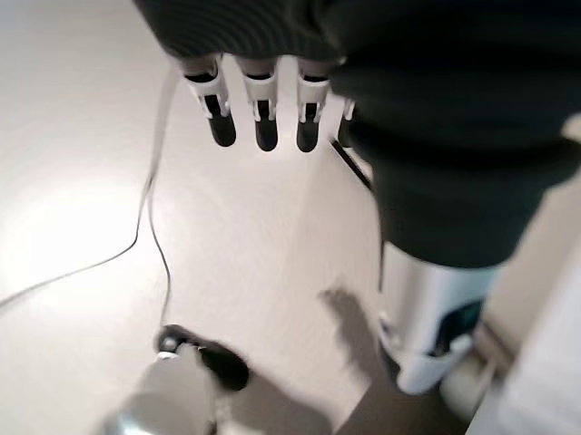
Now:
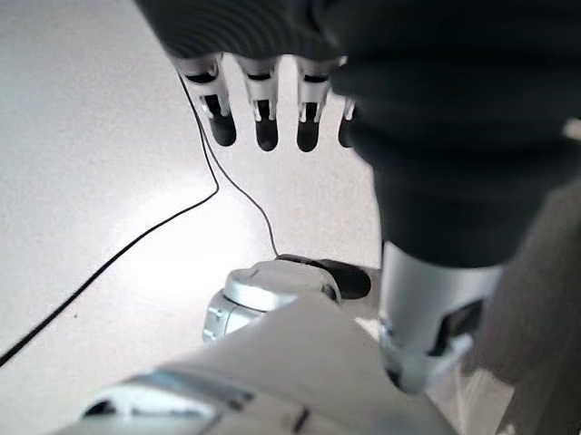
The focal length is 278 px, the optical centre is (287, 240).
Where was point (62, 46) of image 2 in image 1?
[68, 45]
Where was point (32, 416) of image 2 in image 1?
out of view
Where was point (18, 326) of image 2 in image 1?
out of view
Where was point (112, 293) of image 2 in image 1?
out of view
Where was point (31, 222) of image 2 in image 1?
out of view
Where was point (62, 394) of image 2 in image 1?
out of view
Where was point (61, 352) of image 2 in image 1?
out of view
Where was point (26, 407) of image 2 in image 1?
out of view
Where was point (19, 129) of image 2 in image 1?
out of view
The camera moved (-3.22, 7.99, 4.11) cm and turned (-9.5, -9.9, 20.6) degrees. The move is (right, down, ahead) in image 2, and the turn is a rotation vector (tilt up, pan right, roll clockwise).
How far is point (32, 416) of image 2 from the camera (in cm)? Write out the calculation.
Same point in image 1: out of view, so can't triangulate
Estimated depth ≈ 57.8 cm
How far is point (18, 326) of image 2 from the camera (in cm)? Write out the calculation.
Same point in image 1: out of view, so can't triangulate
Estimated depth ≈ 62.0 cm
